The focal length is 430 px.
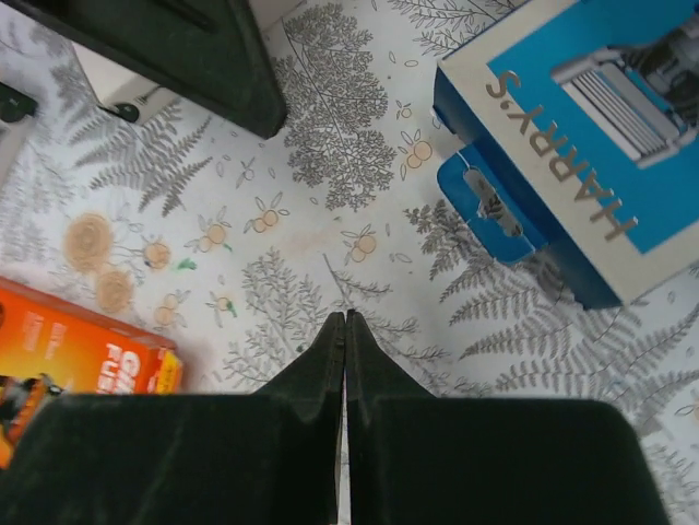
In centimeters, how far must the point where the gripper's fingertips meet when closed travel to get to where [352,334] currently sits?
3.0

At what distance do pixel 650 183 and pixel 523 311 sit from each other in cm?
8.7

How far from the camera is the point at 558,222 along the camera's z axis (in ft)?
0.494

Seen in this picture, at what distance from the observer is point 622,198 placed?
0.147 m

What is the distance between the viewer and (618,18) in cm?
15.7

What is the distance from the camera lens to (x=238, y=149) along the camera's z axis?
0.872ft

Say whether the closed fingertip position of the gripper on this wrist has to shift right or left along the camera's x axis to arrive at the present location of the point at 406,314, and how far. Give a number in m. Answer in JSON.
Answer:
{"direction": "right", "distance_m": 0.032}

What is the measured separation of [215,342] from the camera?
0.839ft

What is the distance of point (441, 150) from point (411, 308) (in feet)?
0.288

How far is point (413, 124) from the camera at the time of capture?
24.0 centimetres

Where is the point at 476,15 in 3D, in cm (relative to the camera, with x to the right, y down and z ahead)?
(7.1, -14.0, 23.7)

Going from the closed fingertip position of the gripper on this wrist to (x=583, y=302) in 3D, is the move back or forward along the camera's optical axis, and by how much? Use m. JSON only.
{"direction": "forward", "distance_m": 0.020}

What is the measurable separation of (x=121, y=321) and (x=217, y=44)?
7.97 inches

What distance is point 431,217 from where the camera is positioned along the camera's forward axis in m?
0.232

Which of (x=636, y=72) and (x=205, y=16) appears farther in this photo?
(x=636, y=72)

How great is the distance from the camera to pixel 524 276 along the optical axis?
217 mm

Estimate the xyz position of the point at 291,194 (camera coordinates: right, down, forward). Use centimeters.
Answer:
(-3.5, -4.3, 25.4)

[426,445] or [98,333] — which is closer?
[426,445]

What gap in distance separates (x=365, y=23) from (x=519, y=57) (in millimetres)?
126

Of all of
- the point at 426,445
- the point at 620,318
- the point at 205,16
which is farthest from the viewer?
the point at 620,318

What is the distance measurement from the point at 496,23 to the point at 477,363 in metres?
0.153

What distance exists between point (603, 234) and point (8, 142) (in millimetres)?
372

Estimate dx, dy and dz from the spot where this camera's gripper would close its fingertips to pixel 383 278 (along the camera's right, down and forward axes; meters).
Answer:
(0.020, -0.013, 0.085)

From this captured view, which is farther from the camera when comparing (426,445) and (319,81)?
(319,81)

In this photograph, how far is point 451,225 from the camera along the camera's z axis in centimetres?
22.8

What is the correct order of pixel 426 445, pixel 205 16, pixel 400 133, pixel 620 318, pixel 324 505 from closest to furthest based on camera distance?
pixel 426 445 → pixel 324 505 → pixel 205 16 → pixel 620 318 → pixel 400 133

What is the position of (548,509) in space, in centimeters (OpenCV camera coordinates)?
(1.3, 1.6, 2.9)
